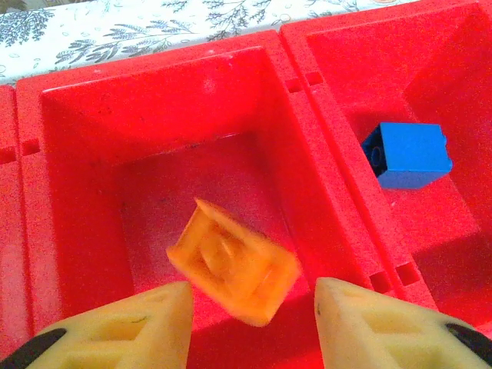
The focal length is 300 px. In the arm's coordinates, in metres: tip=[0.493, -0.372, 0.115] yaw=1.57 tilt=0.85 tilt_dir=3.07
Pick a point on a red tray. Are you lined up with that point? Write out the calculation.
Red tray: pixel (410, 63)
Spot straight below the gripper: (242, 301)
Gap right in the image ≈ 0.106 m
Gap up in the image ≈ 0.140 m
Image right, in the arm's axes = (cos(yaw), sin(yaw)) = (cos(1.57), sin(1.57)) = (0.001, 1.000)
Image up, in the arm's axes = (-sin(yaw), cos(yaw)) = (-1.000, 0.001)
Move = gap right × image right + gap up × image up = 0.106 × (0.001, 1.000) + 0.140 × (-1.000, 0.001) = (-0.140, 0.106) m
Goal = tip + move = (0.493, -0.372) + (-0.140, 0.106) = (0.353, -0.266) m
Distance to move = √((-0.140)² + 0.106²) = 0.176 m
Lined up (within 0.02 m)? 0.176 ≥ 0.02, so no
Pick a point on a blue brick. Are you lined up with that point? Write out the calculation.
Blue brick: pixel (405, 153)
Spot straight below the gripper: (242, 301)
Gap right in the image ≈ 0.095 m
Gap up in the image ≈ 0.079 m
Image right, in the arm's axes = (cos(yaw), sin(yaw)) = (cos(1.57), sin(1.57)) = (0.001, 1.000)
Image up, in the arm's axes = (-sin(yaw), cos(yaw)) = (-1.000, 0.001)
Move = gap right × image right + gap up × image up = 0.095 × (0.001, 1.000) + 0.079 × (-1.000, 0.001) = (-0.079, 0.095) m
Goal = tip + move = (0.493, -0.372) + (-0.079, 0.095) = (0.414, -0.277) m
Distance to move = √((-0.079)² + 0.095²) = 0.124 m
Lined up (within 0.02 m)? 0.124 ≥ 0.02, so no
